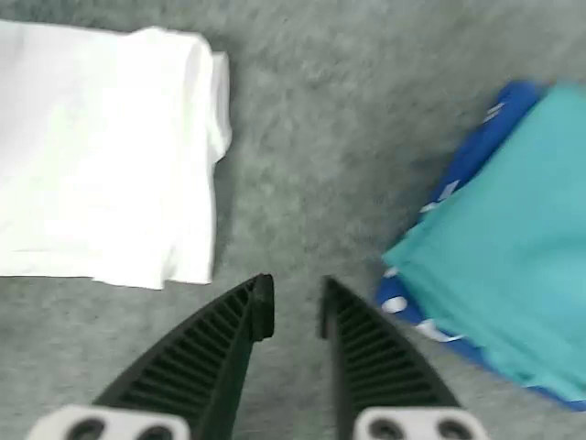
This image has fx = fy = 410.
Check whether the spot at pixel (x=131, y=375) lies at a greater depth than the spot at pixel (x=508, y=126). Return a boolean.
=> false
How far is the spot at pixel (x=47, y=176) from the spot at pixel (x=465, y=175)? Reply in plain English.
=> That's roughly 24.9 centimeters.
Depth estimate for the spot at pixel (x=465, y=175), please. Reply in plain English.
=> Roughly 24.9 centimeters.
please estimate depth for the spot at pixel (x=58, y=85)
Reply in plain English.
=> Roughly 24.6 centimeters.
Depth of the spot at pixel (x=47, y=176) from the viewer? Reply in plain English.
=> 24.8 centimeters from the camera.
